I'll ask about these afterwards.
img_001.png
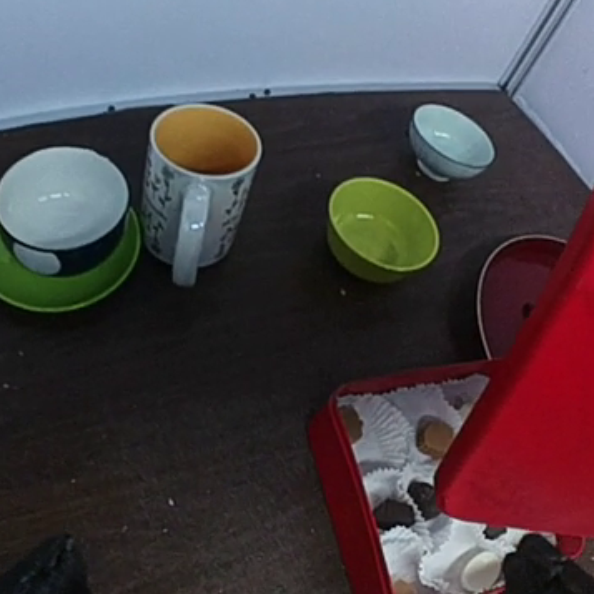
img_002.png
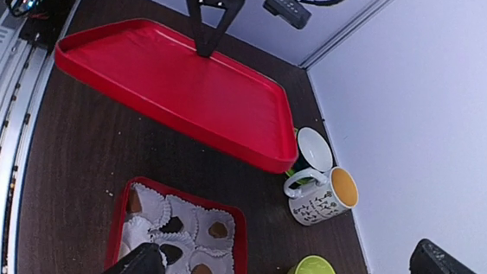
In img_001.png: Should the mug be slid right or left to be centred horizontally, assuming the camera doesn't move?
Right.

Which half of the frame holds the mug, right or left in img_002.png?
Right.

